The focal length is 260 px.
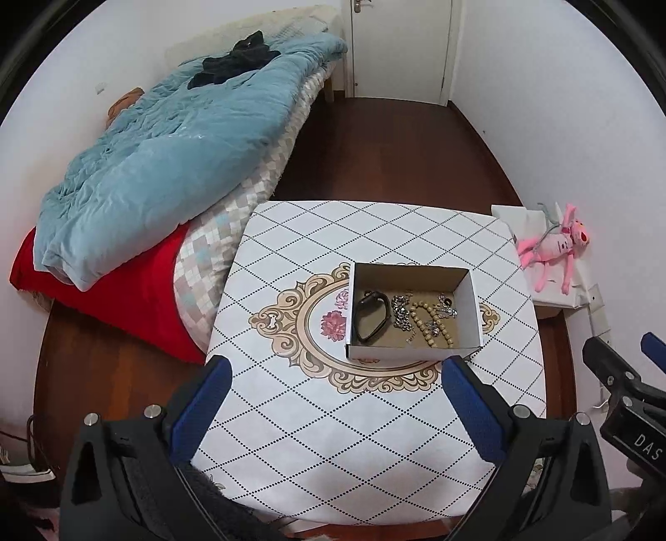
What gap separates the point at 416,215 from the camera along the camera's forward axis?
1.597 feet

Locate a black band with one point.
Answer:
[371, 318]

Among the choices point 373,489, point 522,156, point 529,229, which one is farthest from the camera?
point 522,156

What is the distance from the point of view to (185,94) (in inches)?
35.18

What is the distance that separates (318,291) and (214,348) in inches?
7.63

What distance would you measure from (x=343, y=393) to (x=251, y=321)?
0.597 feet

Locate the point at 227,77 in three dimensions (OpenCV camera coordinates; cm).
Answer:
(-58.0, -110.3, 94.7)

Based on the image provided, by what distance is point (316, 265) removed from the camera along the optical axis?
43.8 centimetres

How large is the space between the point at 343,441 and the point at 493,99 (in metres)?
1.82

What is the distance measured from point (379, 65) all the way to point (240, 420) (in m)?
2.40

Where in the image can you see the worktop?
(375, 437)

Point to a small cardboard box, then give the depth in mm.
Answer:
[412,316], 377 mm

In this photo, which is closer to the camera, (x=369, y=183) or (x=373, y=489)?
(x=373, y=489)

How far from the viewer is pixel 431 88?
5.394 feet

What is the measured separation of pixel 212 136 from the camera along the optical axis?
1.435 ft

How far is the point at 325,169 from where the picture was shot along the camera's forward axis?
1269 millimetres

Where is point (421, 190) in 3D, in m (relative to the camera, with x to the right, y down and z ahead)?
(0.430, -0.462, 1.169)

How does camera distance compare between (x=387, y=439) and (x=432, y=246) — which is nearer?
(x=387, y=439)

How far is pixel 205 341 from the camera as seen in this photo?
17.59 inches

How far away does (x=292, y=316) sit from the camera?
1.288 ft
